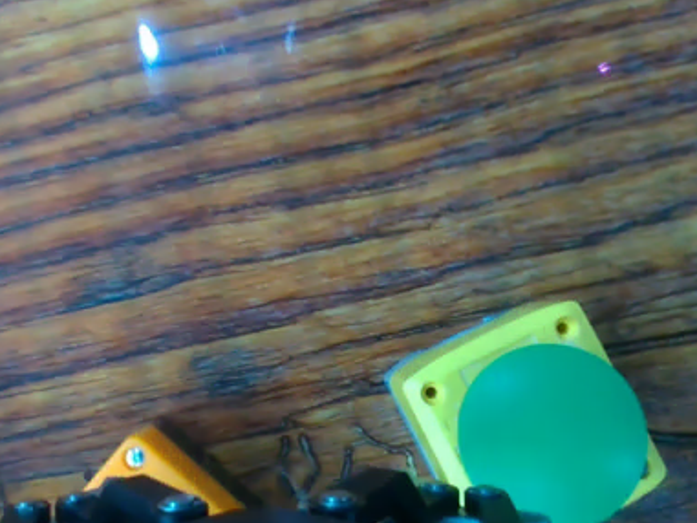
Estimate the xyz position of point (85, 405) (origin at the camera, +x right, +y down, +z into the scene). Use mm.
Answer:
(-114, 63, 352)

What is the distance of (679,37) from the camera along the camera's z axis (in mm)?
381

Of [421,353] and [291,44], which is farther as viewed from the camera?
[291,44]

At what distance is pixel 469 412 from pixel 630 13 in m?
0.21

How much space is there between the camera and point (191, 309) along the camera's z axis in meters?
0.36

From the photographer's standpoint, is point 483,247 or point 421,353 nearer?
point 421,353

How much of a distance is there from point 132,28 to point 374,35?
0.11 m

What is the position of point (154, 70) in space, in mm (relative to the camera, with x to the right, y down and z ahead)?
(-87, -86, 366)

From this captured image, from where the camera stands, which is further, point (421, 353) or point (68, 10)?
point (68, 10)

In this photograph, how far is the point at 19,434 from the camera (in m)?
0.35

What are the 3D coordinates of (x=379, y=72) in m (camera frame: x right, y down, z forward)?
(0.014, -0.085, 0.372)

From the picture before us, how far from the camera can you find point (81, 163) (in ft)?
1.18

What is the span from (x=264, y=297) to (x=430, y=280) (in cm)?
7.3

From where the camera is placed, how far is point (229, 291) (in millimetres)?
360

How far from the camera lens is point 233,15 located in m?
0.37

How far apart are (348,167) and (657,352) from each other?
0.504 ft

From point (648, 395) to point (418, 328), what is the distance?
10.0 centimetres

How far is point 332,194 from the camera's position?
36.6 centimetres

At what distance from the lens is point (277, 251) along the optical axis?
362 millimetres

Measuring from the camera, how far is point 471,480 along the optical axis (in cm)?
27.6

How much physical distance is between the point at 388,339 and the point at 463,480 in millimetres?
86
